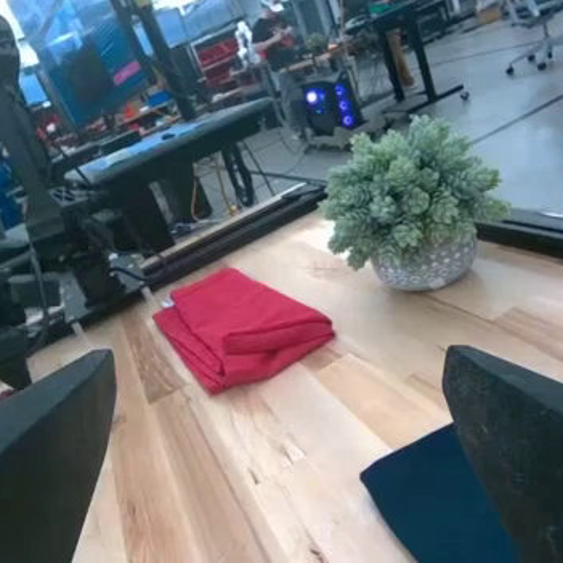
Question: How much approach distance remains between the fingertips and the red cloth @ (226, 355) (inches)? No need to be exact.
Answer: That'd be 12in.

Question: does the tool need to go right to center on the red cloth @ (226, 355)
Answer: No.

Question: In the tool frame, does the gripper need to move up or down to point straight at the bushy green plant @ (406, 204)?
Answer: It's down.

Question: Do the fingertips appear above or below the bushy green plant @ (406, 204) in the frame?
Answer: In the frame, the fingertips are below the bushy green plant @ (406, 204).

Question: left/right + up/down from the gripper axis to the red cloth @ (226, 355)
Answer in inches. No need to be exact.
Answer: Go 1in left and 7in down.

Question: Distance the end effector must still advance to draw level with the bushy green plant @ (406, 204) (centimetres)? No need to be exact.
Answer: 30cm along the approach axis.

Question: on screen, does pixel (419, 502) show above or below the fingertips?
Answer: Pixel (419, 502) appears below the fingertips in the shot.

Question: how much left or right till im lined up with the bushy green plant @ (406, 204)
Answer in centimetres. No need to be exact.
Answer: Should be 12cm right.

